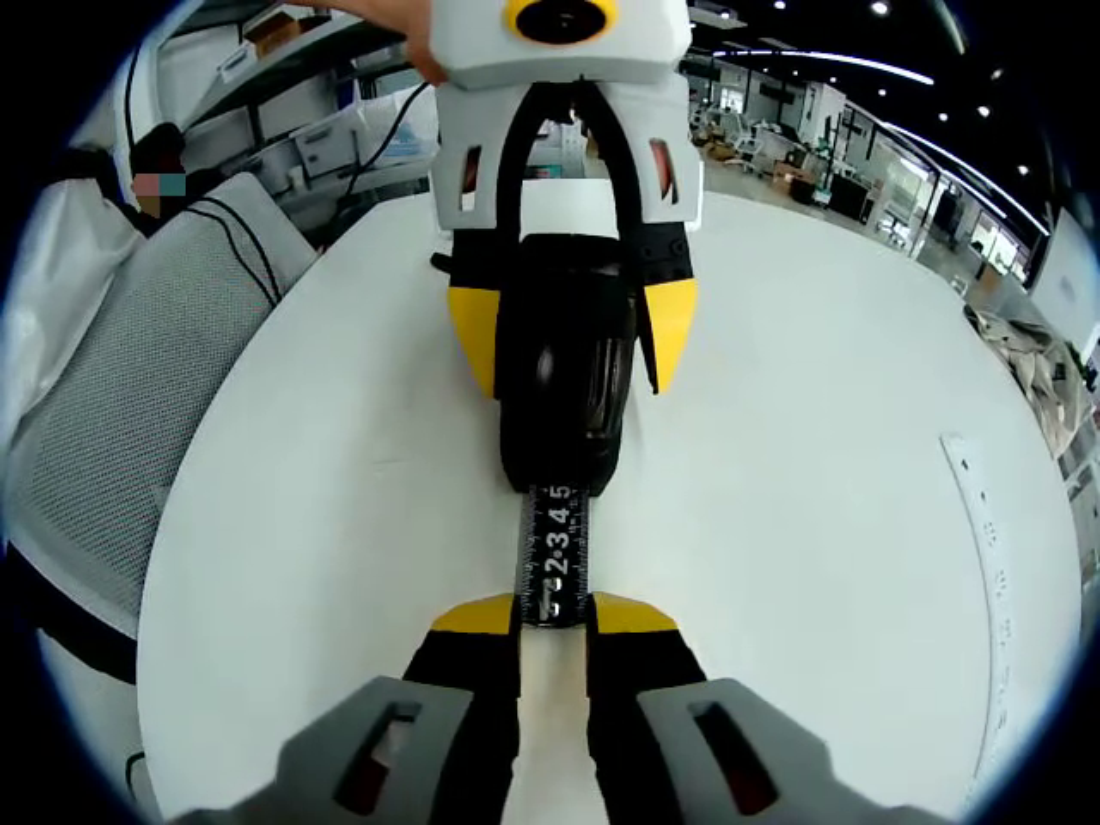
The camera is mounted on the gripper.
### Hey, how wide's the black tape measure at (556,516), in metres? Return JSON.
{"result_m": 0.022}

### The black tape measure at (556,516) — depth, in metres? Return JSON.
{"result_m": 0.126}

